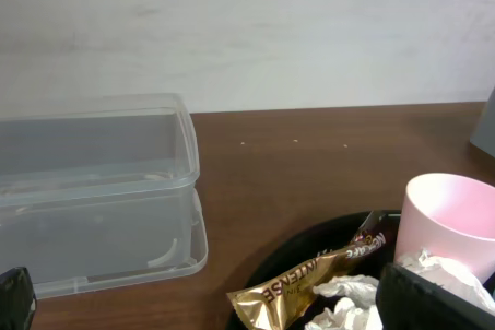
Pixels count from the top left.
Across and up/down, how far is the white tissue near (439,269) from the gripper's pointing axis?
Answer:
Right: 159 mm and down: 102 mm.
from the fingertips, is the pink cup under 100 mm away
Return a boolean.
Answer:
False
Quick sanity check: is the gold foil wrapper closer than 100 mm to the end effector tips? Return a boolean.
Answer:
False
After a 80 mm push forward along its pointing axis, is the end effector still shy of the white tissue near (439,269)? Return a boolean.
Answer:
True
